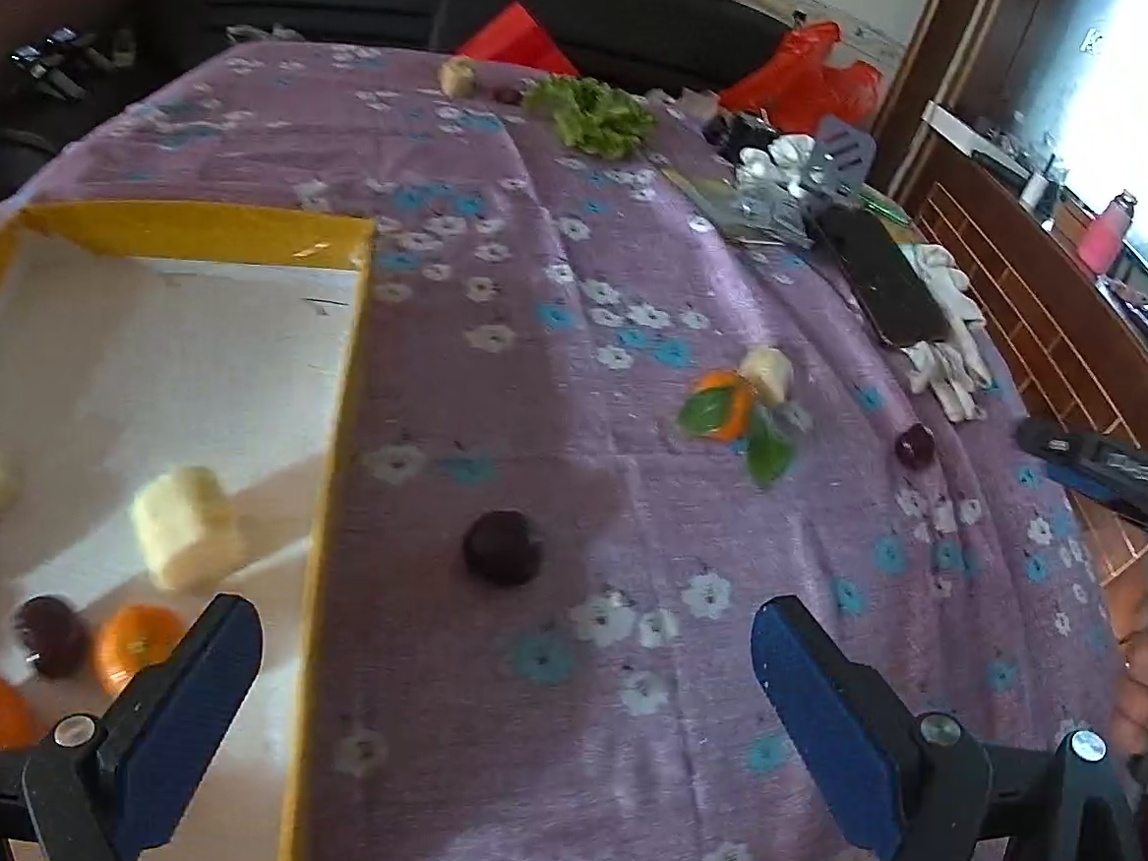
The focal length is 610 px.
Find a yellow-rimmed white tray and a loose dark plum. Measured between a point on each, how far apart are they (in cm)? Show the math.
Yellow-rimmed white tray: at (335, 454), depth: about 20.7 cm
Loose dark plum: at (503, 547), depth: about 21.8 cm
Offset in the image plane: about 6.8 cm
Depth offset = 21.8 - 20.7 = 1.1 cm
Total distance = sqrt(offset in the image plane^2 + depth offset^2) = sqrt(6.8^2 + 1.1^2) = 6.9 cm
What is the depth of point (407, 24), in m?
1.23
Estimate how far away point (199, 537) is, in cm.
17.8
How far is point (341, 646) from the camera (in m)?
0.20
